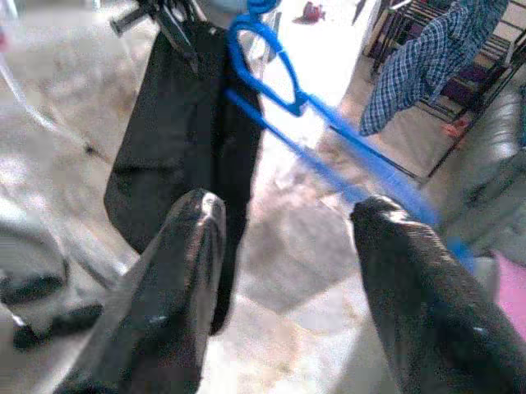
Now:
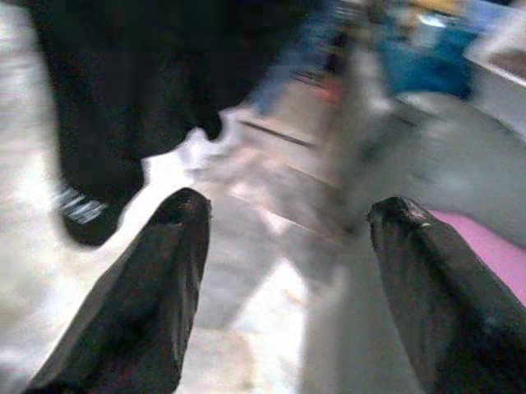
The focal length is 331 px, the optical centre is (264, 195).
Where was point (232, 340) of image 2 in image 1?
[285, 326]
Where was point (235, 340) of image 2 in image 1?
[287, 328]
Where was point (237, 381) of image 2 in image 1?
[278, 362]
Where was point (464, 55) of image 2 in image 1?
out of view
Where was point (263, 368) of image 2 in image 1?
[304, 361]
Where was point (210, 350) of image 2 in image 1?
[264, 327]
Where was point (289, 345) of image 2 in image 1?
[334, 352]
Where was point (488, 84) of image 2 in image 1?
out of view
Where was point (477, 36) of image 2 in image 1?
out of view
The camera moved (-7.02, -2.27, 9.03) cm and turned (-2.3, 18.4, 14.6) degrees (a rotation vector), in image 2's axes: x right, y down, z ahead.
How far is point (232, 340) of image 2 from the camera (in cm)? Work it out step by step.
Match in image 1: (285, 326)
Lens distortion: small
Corrected for the turn = (285, 326) rotated by (2.3, -18.4, -14.6) degrees = (210, 317)
Shift in y = 317 − 340 = -23 px
Pixels from centre = 317 − 195 = 122 px
Depth = (focal length × move down − pixels from centre × move ahead) ÷ shift = (331 × (-2.27) − 122 × 9.03) ÷ (-23) = (-751.37 − 1101.66) ÷ (-23) = -1853.03 ÷ (-23) = 80.6 cm
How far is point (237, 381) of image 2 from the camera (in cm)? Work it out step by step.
Match in image 1: (278, 362)
Lens distortion: small
Corrected for the turn = (278, 362) rotated by (2.3, -18.4, -14.6) degrees = (212, 353)
Shift in y = 353 − 381 = -28 px
Pixels from centre = 353 − 195 = 158 px
Depth = (focal length × move down − pixels from centre × move ahead) ÷ shift = (331 × (-2.27) − 158 × 9.03) ÷ (-28) = (-751.37 − 1426.74) ÷ (-28) = -2178.11 ÷ (-28) = 77.8 cm
